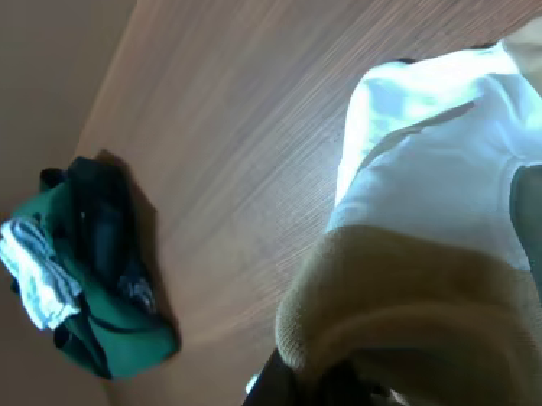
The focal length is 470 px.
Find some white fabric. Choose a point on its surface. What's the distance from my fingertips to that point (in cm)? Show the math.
Where the fingertips would meet: at (316, 365), depth ~ 9.5 cm
White fabric: at (51, 289), depth ~ 57.9 cm
Forward = object depth - fingertip depth = 57.9 - 9.5 = 48.4 cm
Right of the fingertips ~ -33.1 cm
Down from the fingertips ~ 8.5 cm
Total distance = sqrt(forward**2 + right**2 + down**2) = sqrt(48.4**2 + (-33.1)**2 + 8.5**2) = 59.2 cm
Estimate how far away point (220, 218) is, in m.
0.485
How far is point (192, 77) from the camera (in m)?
0.475
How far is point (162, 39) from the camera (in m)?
0.504
